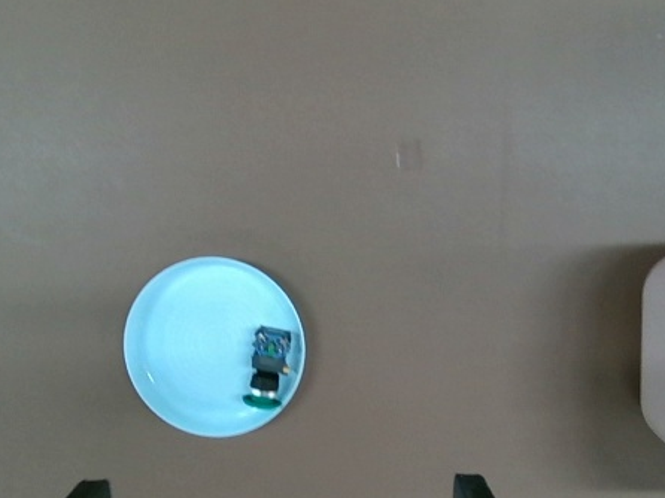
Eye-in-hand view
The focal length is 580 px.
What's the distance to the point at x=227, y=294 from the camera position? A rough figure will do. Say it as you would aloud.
fifty-nine centimetres
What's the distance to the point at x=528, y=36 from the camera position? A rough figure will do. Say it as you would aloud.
fifty-seven centimetres
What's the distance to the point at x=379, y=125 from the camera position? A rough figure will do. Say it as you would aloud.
fifty-eight centimetres
